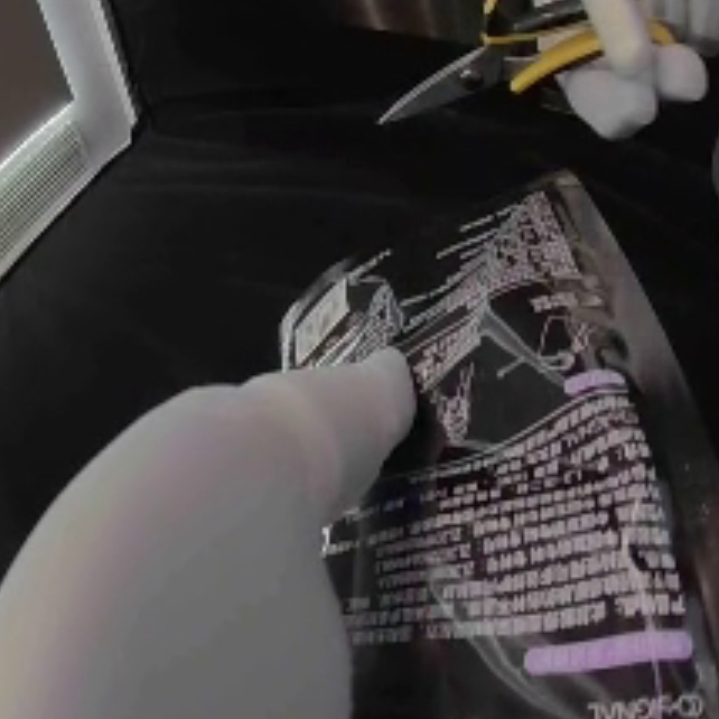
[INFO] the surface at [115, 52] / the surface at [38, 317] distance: 74.8 cm
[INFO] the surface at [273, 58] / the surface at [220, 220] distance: 42.8 cm
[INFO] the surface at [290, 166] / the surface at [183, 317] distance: 46.7 cm
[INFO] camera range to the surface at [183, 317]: 86.4 cm
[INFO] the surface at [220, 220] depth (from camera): 104.4 cm
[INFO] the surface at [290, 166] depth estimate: 114.9 cm
